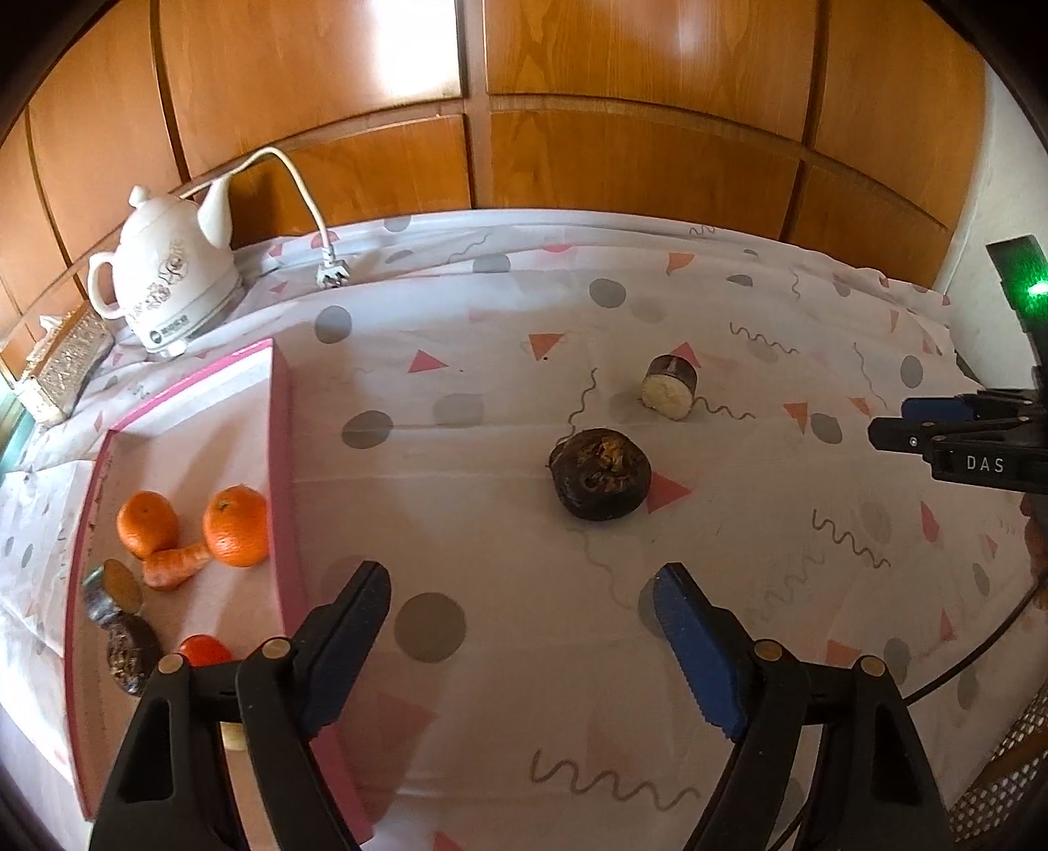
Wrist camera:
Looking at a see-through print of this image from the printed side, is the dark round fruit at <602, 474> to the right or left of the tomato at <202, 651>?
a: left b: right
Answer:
b
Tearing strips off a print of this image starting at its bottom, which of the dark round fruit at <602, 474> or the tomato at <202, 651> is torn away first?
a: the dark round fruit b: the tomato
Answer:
b
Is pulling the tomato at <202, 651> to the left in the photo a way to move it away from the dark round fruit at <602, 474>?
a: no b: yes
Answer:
b
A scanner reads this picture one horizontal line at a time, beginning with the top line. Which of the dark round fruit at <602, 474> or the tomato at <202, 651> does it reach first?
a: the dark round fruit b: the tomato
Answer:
a
